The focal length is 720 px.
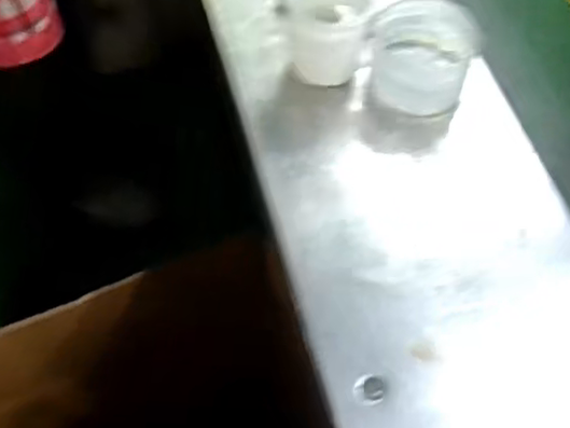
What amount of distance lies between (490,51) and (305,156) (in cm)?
30.3

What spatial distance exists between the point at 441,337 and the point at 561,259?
12.4 cm

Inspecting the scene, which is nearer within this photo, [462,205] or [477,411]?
[477,411]

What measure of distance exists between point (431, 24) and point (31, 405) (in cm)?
63.8

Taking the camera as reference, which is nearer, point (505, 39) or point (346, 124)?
point (346, 124)

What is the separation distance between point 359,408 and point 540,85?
16.63 inches

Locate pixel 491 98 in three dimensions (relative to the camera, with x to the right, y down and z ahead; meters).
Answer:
(0.195, -0.109, 0.655)

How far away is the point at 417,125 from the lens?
637 millimetres

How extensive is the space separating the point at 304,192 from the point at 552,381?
23.6 cm

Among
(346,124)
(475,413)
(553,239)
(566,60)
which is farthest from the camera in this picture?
(566,60)

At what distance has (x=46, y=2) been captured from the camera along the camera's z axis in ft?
3.377

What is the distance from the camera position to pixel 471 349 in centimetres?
51.0

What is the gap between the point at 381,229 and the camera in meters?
0.565

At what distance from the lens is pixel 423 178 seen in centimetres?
60.1

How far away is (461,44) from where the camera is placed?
0.640 m

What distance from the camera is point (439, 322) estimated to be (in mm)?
519

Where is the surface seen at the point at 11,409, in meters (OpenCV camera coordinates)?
(-0.309, 0.223, 0.868)

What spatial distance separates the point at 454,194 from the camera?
1.941 ft

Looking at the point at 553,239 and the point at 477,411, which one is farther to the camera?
the point at 553,239

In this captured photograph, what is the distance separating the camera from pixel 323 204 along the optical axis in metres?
0.570

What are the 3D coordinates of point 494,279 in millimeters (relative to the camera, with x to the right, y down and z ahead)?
(162, 51, 540)

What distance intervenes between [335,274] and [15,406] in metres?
0.508

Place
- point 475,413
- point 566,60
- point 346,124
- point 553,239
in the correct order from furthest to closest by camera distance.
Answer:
1. point 566,60
2. point 346,124
3. point 553,239
4. point 475,413
